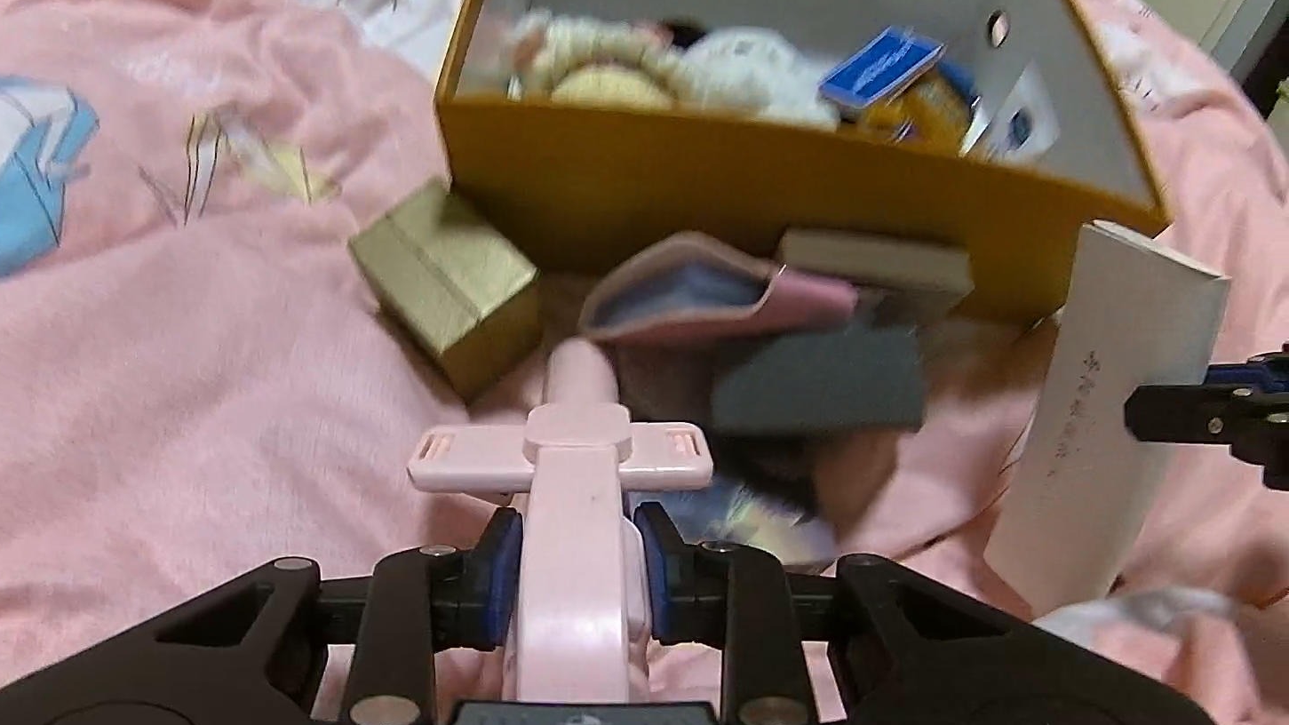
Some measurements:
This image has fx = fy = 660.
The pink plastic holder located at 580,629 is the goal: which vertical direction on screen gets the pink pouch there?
down
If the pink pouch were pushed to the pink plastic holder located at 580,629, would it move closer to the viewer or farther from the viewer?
closer
